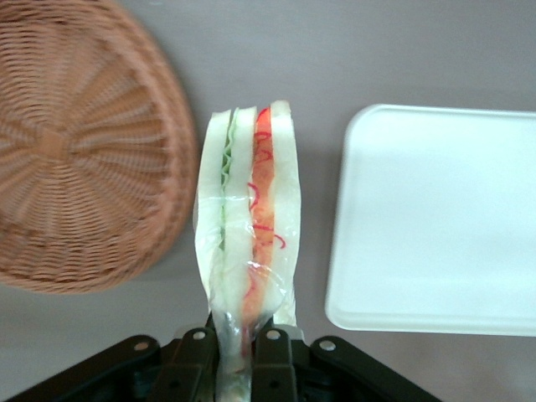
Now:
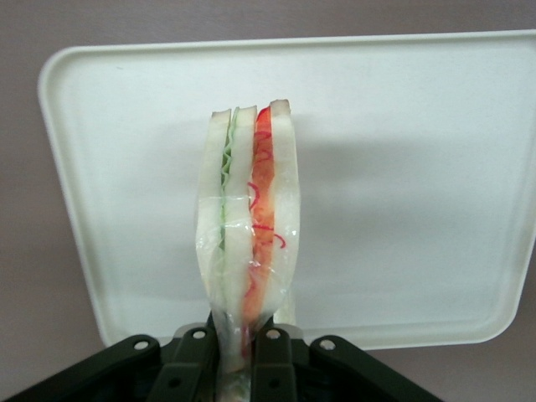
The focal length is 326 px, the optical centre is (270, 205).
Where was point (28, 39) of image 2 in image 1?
[345, 93]
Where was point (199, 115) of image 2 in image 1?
[445, 154]
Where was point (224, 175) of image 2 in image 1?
moved
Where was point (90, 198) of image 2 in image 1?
[348, 204]
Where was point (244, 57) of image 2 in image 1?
[488, 119]
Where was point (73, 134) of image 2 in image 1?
[353, 159]
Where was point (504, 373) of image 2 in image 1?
out of view
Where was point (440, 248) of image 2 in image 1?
out of view
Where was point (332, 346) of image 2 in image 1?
on the gripper
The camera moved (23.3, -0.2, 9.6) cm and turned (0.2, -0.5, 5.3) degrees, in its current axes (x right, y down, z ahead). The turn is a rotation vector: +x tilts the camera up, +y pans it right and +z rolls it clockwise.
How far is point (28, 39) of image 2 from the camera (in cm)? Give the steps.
In image 1: (345, 93)
Lens distortion: small
Corrected for the turn = (345, 93) rotated by (-0.2, 0.5, -5.3) degrees = (337, 87)
Shift in x = 337 - 28 = 309 px
Pixels from centre = 337 - 270 = 67 px
Depth = (focal length * move right - pixels from centre * move ahead) / shift = (326 * 23.3 - 67 * 9.6) / 309 = (7595.8 - 643.2) / 309 = 6952.6 / 309 = 22.5 cm
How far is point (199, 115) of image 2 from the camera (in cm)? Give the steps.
In image 1: (445, 154)
Lens distortion: small
Corrected for the turn = (445, 154) rotated by (-0.2, 0.5, -5.3) degrees = (443, 139)
Shift in x = 443 - 199 = 244 px
Pixels from centre = 443 - 270 = 173 px
Depth = (focal length * move right - pixels from centre * move ahead) / shift = (326 * 23.3 - 173 * 9.6) / 244 = (7595.8 - 1660.8) / 244 = 5935 / 244 = 24.3 cm
